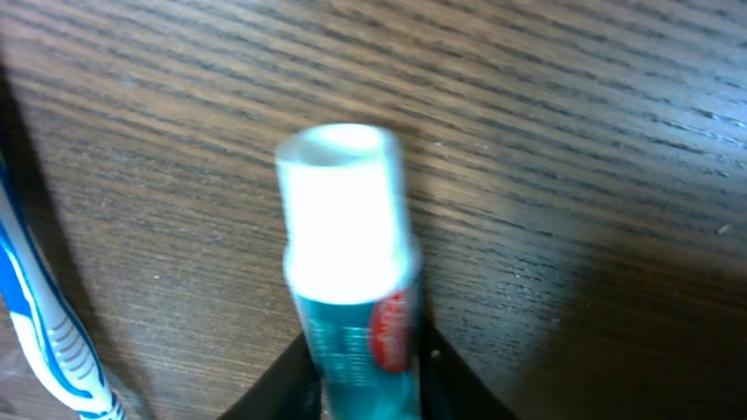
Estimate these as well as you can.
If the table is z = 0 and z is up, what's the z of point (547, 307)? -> Its height is 0.0 centimetres.
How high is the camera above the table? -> The camera is at 6.8 centimetres.
